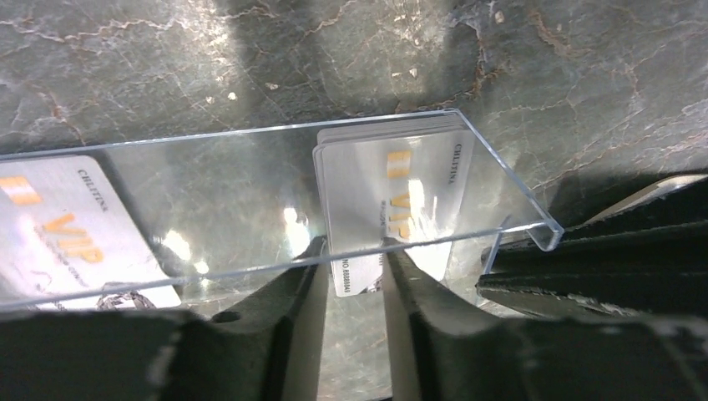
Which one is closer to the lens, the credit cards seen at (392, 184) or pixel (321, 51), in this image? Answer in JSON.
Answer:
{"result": "pixel (321, 51)"}
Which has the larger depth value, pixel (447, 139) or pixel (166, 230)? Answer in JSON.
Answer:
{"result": "pixel (166, 230)"}
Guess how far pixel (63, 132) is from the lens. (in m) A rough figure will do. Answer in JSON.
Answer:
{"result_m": 0.12}
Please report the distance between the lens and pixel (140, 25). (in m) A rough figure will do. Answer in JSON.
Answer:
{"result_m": 0.10}
